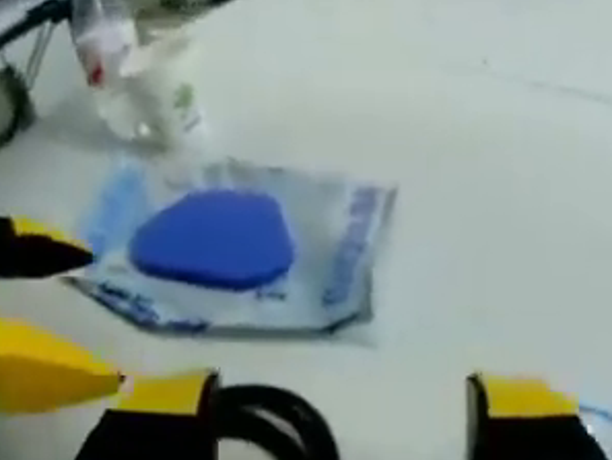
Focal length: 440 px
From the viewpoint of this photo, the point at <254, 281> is 240 millimetres away.
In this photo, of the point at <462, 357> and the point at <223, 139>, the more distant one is the point at <223, 139>.
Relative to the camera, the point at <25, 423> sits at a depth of 198 millimetres.
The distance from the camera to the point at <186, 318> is 232 millimetres.
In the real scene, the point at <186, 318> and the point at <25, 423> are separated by 122 millimetres, point to point.
